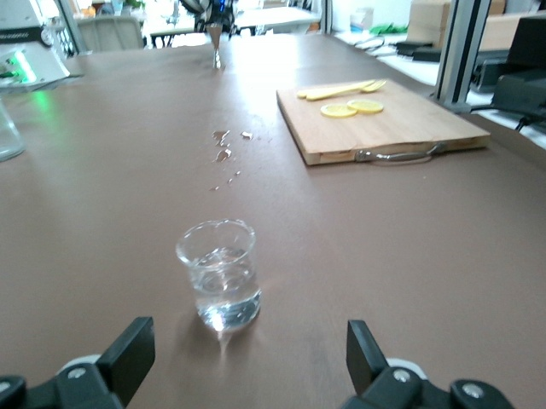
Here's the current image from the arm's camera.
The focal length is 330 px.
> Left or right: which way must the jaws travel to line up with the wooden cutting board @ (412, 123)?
My answer: right.
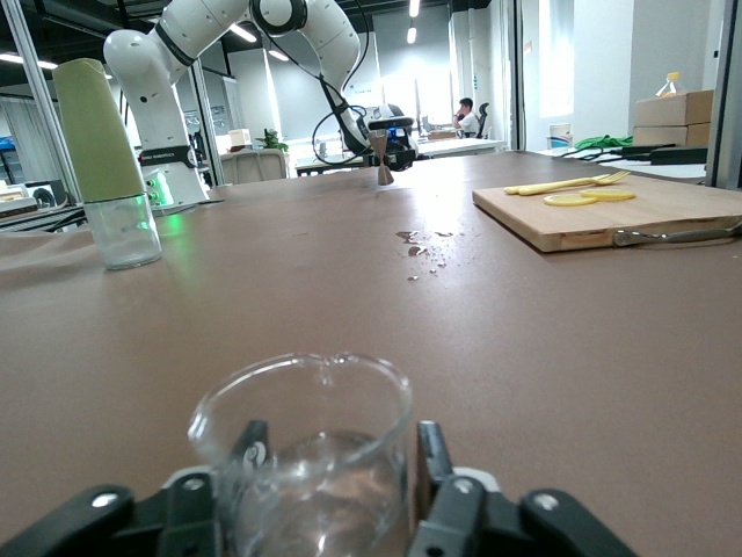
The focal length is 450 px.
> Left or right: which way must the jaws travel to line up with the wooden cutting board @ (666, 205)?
My answer: right.
